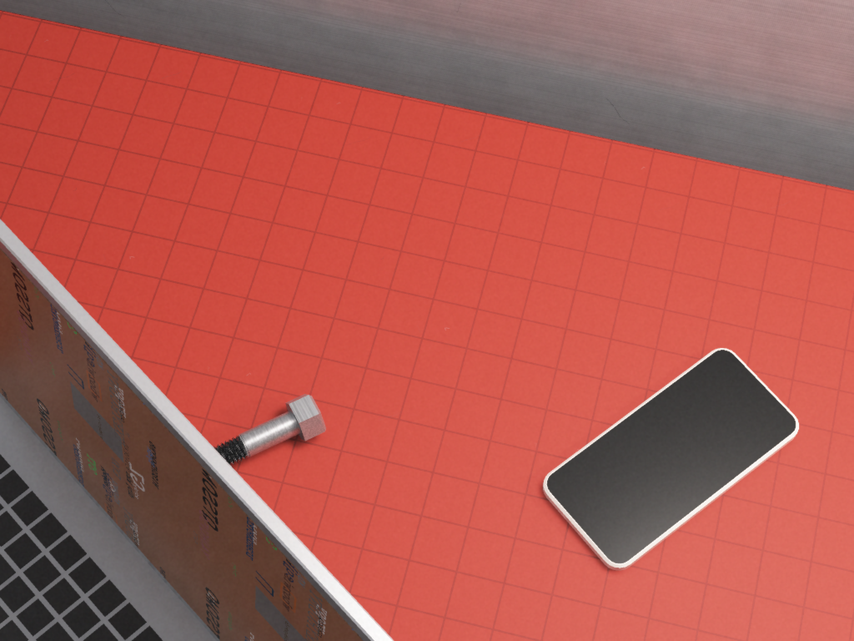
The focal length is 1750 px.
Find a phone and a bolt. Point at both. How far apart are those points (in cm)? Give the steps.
Phone: pixel (670, 458), depth ≈ 107.5 cm
Bolt: pixel (276, 430), depth ≈ 107.1 cm
Offset across the image ≈ 24.1 cm
Depth offset = 107.5 - 107.1 = 0.4 cm
Distance = √(offset across the image² + depth offset²) = √(24.1² + 0.4²) = 24.1 cm
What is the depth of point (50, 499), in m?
1.058
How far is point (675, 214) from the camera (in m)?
1.164
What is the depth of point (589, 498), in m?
1.063
